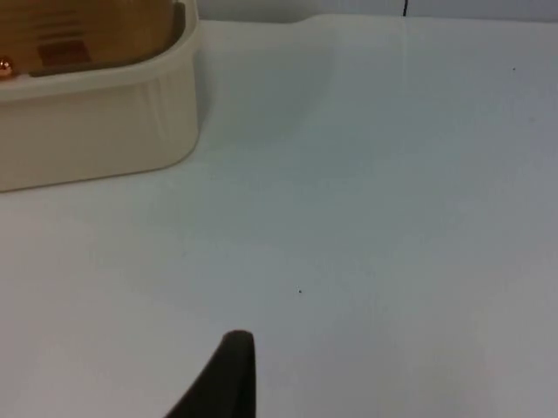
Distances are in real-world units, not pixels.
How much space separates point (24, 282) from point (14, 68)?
180 millimetres

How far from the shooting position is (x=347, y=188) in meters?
0.532

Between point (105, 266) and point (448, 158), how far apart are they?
35.8cm

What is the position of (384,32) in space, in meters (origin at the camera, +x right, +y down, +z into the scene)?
(0.142, -0.255, 0.712)

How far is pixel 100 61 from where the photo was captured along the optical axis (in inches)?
17.26

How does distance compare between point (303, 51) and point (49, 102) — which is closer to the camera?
point (49, 102)

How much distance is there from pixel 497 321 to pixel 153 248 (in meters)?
0.302

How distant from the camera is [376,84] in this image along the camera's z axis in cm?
64.0

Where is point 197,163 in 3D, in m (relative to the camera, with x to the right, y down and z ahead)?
(-0.085, -0.064, 0.559)

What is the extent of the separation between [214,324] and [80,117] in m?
0.215

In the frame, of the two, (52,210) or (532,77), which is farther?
(532,77)

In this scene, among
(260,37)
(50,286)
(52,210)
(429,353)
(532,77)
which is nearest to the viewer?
(429,353)

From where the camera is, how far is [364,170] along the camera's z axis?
54.8 centimetres

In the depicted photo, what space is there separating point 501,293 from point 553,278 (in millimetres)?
50

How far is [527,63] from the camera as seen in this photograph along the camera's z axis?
66.2 cm

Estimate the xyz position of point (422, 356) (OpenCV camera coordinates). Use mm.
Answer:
(112, 103, 416)

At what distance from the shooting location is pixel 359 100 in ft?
2.038

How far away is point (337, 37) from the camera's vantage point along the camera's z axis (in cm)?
70.6

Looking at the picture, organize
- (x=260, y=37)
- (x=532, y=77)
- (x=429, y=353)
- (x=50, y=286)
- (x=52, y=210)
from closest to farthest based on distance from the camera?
(x=429, y=353)
(x=50, y=286)
(x=52, y=210)
(x=532, y=77)
(x=260, y=37)

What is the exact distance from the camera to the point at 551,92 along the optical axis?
62.4 centimetres

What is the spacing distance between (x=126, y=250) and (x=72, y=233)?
5.8 centimetres

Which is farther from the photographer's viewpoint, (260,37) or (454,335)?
(260,37)

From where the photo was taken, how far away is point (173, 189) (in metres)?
0.535
